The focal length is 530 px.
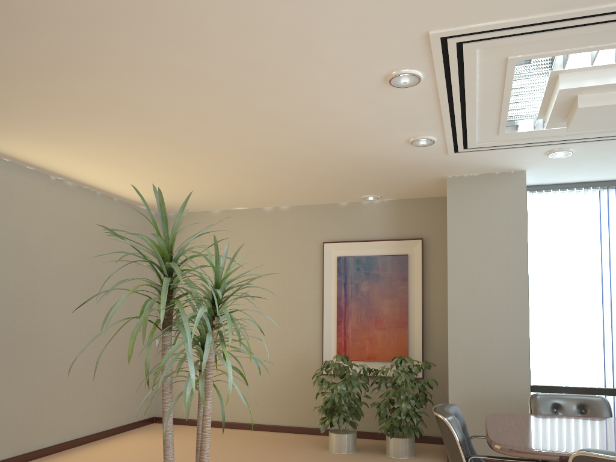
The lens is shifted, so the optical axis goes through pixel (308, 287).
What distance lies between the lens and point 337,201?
22.8ft

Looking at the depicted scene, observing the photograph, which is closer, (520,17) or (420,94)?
(520,17)

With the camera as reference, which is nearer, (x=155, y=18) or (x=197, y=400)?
(x=155, y=18)

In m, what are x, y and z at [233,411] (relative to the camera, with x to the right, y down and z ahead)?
(-1.03, 1.71, 7.28)

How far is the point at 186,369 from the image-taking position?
24.7ft

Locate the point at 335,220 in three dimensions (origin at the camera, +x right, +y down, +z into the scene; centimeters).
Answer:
(37, -89, 702)

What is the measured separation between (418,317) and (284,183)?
2.32 m

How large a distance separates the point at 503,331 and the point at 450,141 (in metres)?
2.06

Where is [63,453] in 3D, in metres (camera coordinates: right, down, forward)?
(-2.69, 1.82, 5.83)

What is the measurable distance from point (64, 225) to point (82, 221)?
0.31 metres

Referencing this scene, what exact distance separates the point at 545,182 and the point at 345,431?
3.60 m

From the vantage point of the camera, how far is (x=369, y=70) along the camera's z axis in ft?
10.9

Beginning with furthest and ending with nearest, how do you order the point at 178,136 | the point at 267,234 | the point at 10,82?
1. the point at 267,234
2. the point at 178,136
3. the point at 10,82

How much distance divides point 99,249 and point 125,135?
95.7 inches

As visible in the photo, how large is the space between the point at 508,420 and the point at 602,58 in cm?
249

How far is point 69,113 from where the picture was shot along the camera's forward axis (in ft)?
13.4

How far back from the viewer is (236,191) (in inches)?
254

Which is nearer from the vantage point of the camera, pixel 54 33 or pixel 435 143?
pixel 54 33

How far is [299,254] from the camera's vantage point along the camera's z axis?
7.14 meters

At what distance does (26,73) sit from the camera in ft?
11.2

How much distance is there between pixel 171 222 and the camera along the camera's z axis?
25.5ft

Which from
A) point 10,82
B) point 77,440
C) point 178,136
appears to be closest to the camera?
point 10,82

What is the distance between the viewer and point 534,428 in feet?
11.9
